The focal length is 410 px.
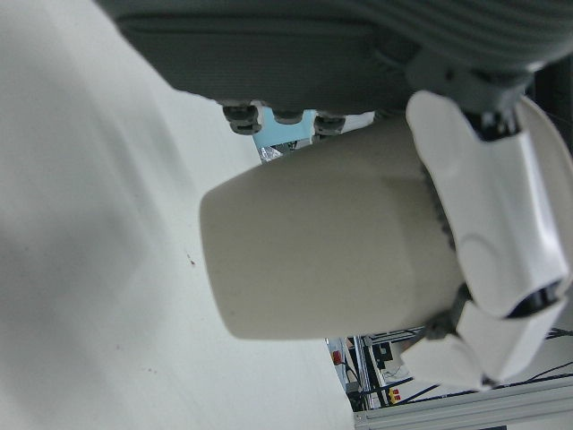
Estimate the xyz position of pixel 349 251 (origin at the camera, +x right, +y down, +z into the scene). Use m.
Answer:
(0.016, 0.010, 0.110)

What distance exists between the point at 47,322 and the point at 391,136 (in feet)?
0.465

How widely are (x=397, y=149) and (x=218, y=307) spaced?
2.75 inches

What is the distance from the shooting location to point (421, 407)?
0.784 meters

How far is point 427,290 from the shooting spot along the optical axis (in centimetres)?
10.8

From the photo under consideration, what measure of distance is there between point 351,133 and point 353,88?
0.036 m

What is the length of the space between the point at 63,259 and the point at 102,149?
0.232 feet

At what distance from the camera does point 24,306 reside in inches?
5.84

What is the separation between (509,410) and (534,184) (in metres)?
0.816

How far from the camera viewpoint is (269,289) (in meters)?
0.118

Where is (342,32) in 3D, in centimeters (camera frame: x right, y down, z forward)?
(1.0, -3.3, 7.5)

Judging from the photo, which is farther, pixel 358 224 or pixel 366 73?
pixel 358 224

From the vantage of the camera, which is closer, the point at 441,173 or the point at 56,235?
the point at 441,173

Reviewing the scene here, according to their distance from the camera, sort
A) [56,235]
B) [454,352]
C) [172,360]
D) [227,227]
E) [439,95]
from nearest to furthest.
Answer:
[439,95] → [454,352] → [227,227] → [56,235] → [172,360]

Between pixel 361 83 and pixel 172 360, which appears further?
pixel 172 360

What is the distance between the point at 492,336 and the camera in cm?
8.9

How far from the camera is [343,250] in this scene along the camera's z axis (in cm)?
11.0

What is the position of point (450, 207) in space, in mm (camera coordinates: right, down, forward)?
(33, -1, 84)

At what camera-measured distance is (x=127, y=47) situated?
276mm

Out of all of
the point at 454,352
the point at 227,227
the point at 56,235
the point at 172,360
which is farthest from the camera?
the point at 172,360

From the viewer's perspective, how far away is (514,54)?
0.206ft

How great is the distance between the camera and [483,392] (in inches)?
29.36
